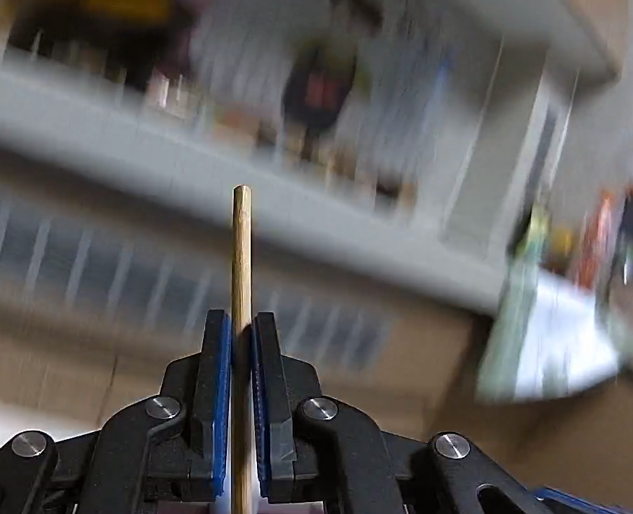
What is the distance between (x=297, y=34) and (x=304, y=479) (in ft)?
3.257

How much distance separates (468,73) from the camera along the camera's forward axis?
1.154 m

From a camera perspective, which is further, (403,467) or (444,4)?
(444,4)

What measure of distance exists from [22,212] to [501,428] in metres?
0.855

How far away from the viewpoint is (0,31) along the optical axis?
453 millimetres

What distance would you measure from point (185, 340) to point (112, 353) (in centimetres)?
7.2

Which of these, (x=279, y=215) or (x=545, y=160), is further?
(x=545, y=160)

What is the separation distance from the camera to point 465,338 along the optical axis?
58.8 centimetres

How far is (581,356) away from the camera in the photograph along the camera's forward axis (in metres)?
0.694

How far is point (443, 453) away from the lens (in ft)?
0.235

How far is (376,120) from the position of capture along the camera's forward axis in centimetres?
106.3

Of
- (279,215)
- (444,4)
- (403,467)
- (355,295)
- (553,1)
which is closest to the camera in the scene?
(403,467)

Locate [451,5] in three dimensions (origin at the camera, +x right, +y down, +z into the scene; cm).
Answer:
(42.4, -70.1, 105.6)

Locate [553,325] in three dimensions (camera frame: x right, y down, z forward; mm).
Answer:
(401, 121, 639)

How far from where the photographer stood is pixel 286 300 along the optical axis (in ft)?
1.407

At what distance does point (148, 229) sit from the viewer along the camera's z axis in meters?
0.345

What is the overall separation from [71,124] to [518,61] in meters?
1.283

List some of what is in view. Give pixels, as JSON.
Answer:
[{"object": "wooden chopstick", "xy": [240, 269]}]
